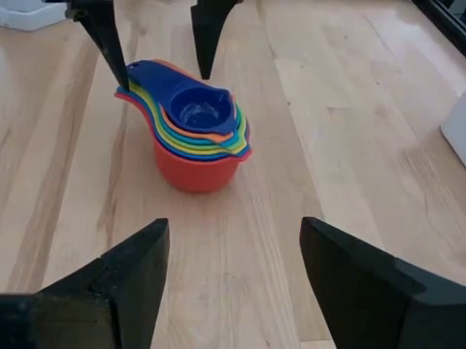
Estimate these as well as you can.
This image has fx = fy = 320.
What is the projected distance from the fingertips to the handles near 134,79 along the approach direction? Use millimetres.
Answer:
I'd say 195 mm.
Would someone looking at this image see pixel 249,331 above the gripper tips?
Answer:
No.
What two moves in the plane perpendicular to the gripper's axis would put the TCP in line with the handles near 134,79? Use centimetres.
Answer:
Move the gripper 7.2 cm left and 4.0 cm up.
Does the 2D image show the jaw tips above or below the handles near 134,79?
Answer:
The jaw tips appear below the handles near 134,79 in the 2D image.
